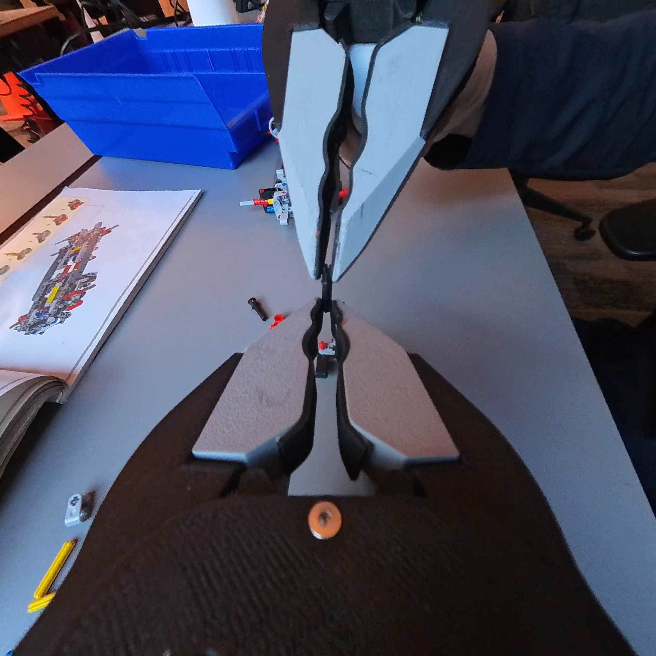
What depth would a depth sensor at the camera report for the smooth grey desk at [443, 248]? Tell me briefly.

That's 26 centimetres.

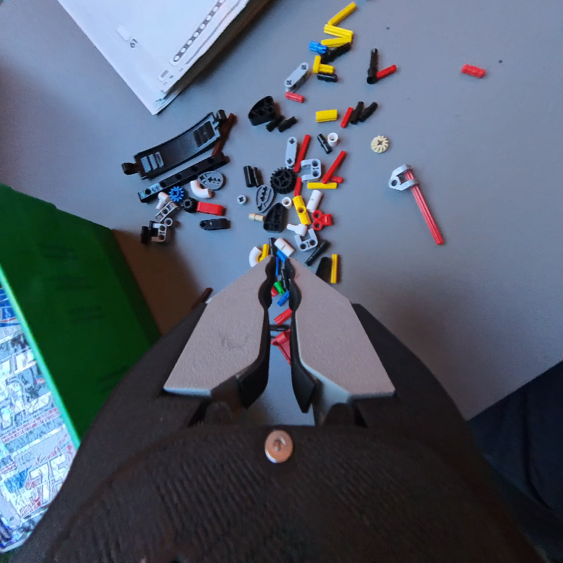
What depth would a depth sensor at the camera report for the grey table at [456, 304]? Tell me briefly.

That's 18 centimetres.

